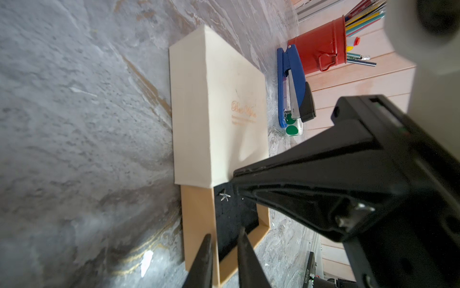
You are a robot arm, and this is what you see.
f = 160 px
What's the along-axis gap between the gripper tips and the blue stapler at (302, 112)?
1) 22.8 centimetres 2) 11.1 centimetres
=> 1
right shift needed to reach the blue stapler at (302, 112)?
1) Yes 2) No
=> 1
